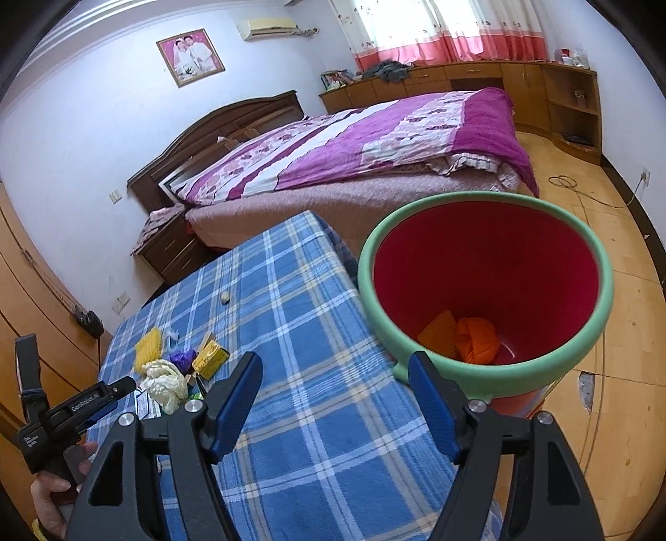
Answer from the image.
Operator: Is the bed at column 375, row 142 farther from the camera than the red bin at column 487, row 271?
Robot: Yes.
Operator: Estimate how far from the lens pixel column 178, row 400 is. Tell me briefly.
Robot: Roughly 223 millimeters.
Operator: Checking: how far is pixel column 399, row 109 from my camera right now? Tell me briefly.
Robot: Maybe 1230 millimeters.
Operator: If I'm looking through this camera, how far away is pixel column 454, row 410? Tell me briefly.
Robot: Roughly 70 millimeters from the viewpoint.
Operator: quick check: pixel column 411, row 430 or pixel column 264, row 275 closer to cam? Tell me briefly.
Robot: Pixel column 411, row 430 is closer.
